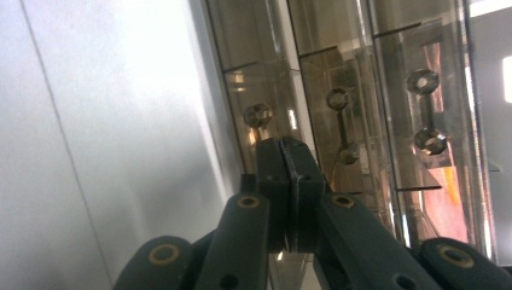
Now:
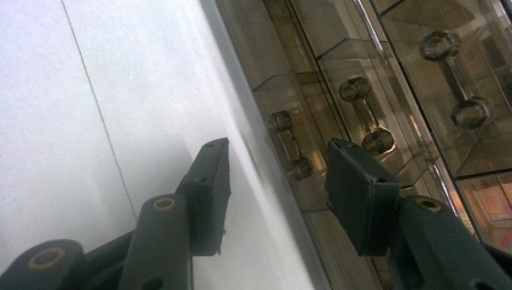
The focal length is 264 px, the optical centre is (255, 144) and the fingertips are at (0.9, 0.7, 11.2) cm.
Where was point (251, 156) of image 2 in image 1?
[216, 147]
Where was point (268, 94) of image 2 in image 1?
[244, 80]
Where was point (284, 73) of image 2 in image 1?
[267, 63]
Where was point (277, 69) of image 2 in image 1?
[260, 57]
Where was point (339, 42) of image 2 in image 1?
[330, 48]
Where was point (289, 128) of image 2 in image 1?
[263, 124]
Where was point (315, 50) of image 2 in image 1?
[303, 46]
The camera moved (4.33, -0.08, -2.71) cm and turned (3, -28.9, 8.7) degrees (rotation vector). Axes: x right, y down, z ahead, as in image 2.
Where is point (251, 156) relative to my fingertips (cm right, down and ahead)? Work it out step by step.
In image 1: (216, 147)
Lens distortion: small
With the camera's turn undone = (216, 147) rotated by (-3, 28.9, -8.7) degrees = (355, 157)
Parallax in x = 355 − 251 = 104 px
Pixels from centre = 355 − 255 = 100 px
Depth = (focal length × move right − pixels from centre × move ahead) ÷ parallax = (264 × 4.33 − 100 × (-2.71)) ÷ 104 = (1143.12 − (-271)) ÷ 104 = 1414.12 ÷ 104 = 13.6 cm
Right of the camera = (x − centre x) × depth ÷ focal length = (251 − 255) × 13.6 ÷ 264 = -0.2 cm
Down from the camera = (y − centre y) × depth ÷ focal length = (156 − 144) × 13.6 ÷ 264 = 0.6 cm
From the fingertips = (right, down, depth) − fingertips = (-0.2, 0.6, 13.6) − (0.9, 0.7, 11.2) = (-1.1, -0.1, 2.4) cm
Between the fingers? no
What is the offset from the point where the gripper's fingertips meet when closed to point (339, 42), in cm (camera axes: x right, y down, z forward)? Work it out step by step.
In image 1: (330, 48)
Lens distortion: small
With the camera's turn undone = (330, 48) rotated by (-3, 28.9, -8.7) degrees = (489, 10)
Parallax in x = 489 − 339 = 150 px
Pixels from centre = 489 − 255 = 234 px
Depth = (focal length × move right − pixels from centre × move ahead) ÷ parallax = (264 × 4.33 − 234 × (-2.71)) ÷ 150 = (1143.12 − (-634.14)) ÷ 150 = 1777.26 ÷ 150 = 11.8 cm
Right of the camera = (x − centre x) × depth ÷ focal length = (339 − 255) × 11.8 ÷ 264 = 3.8 cm
Down from the camera = (y − centre y) × depth ÷ focal length = (42 − 144) × 11.8 ÷ 264 = -4.6 cm
From the fingertips = (right, down, depth) − fingertips = (3.8, -4.6, 11.8) − (0.9, 0.7, 11.2) = (2.9, -5.3, 0.6) cm
Between the fingers? no
